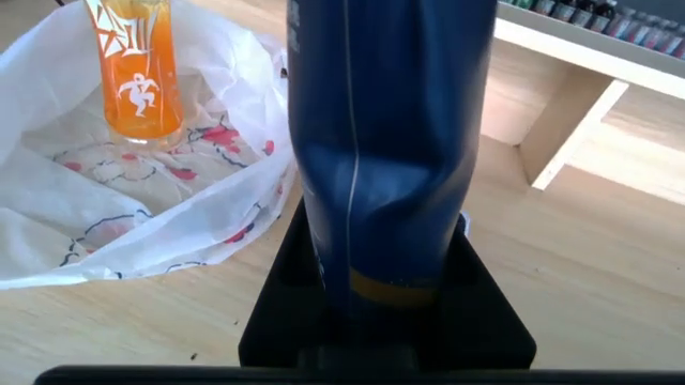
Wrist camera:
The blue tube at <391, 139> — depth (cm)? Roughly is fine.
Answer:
5cm
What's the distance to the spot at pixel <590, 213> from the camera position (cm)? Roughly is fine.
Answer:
46cm
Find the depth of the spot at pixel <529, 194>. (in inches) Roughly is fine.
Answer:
18in
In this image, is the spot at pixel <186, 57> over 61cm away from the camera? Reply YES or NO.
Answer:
NO
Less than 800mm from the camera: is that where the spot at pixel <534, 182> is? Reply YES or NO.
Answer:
YES
